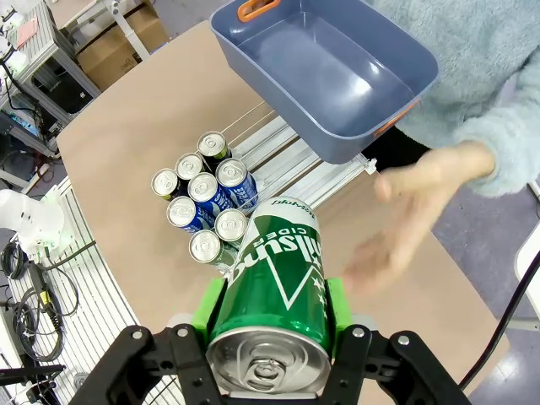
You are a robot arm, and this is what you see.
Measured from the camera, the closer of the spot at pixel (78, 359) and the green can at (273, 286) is the green can at (273, 286).
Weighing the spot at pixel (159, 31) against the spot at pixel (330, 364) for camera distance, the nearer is the spot at pixel (330, 364).
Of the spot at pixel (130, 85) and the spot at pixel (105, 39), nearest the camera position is the spot at pixel (130, 85).
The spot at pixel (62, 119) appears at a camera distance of 156.4 centimetres.
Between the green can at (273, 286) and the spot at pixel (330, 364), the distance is 3.6 centimetres.
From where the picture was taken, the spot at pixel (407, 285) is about 53.8 centimetres away.
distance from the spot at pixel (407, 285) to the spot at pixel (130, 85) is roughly 86.2 centimetres
